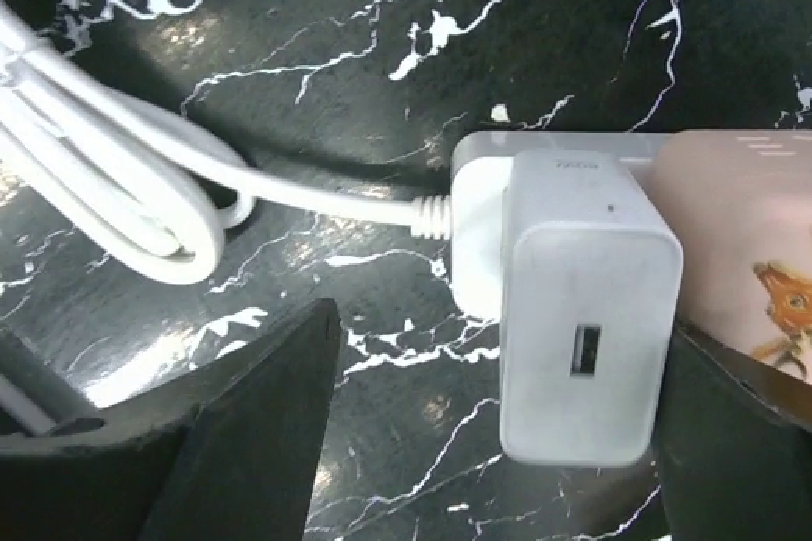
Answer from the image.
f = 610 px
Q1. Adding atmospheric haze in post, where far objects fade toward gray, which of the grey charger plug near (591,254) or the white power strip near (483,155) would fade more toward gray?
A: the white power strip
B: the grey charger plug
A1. A: the white power strip

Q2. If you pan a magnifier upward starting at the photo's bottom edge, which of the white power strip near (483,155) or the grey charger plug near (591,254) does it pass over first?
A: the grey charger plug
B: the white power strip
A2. A: the grey charger plug

